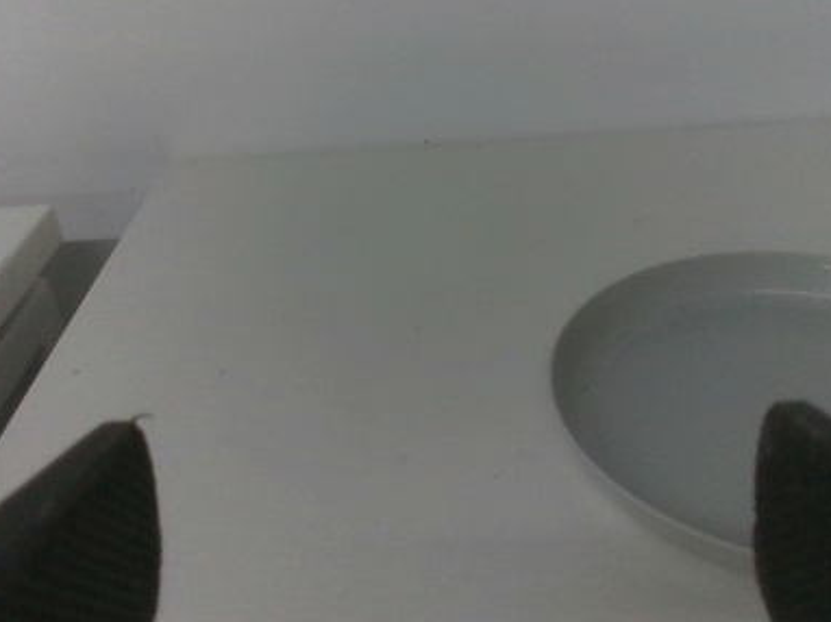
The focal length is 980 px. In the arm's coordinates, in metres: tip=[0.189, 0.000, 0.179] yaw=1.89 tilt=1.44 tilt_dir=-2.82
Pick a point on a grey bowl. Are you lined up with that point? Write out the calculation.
Grey bowl: pixel (816, 383)
Spot straight below the gripper: below the picture
Gap right in the picture ≈ 0.140 m
Gap up in the picture ≈ 0.216 m
Picture right, in the arm's axes = (cos(yaw), sin(yaw)) = (cos(1.89), sin(1.89)) = (-0.314, 0.949)
Picture up, in the arm's axes = (-sin(yaw), cos(yaw)) = (-0.949, -0.314)
Move = gap right × picture right + gap up × picture up = 0.140 × (-0.314, 0.949) + 0.216 × (-0.949, -0.314) = (-0.249, 0.065) m
Target = tip + move = (0.189, 0.000) + (-0.249, 0.065) = (-0.060, 0.065) m
Length of the move = √((-0.249)² + 0.065²) = 0.257 m
Lined up (within 0.02 m)? 0.257 ≥ 0.02, so no
